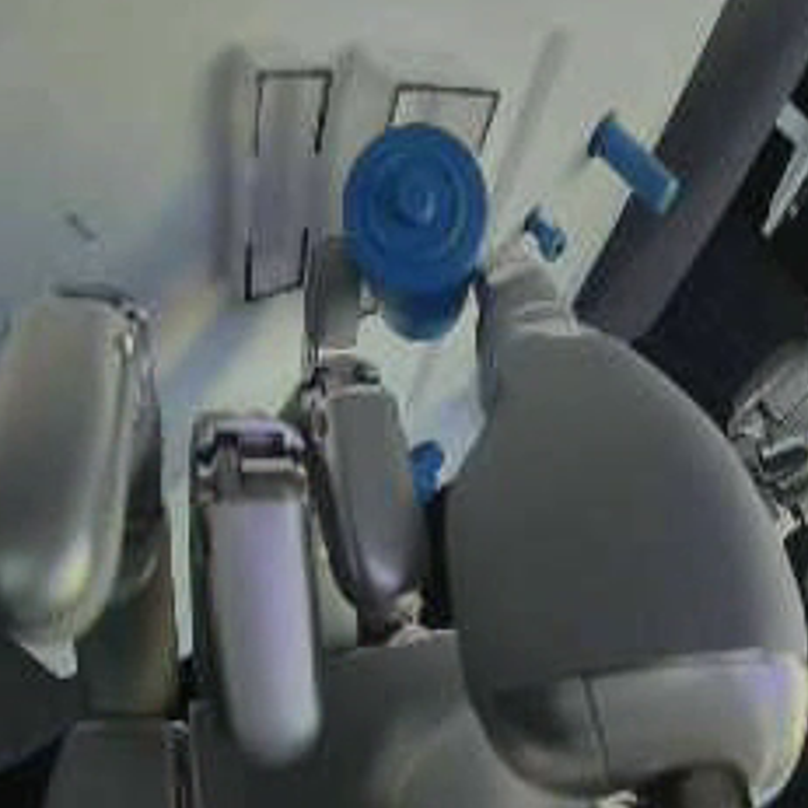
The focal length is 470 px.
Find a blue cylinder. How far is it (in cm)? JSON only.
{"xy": [648, 176], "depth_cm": 18.9}
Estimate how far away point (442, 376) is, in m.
0.28
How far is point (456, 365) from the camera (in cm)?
27.7
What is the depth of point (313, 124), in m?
0.11
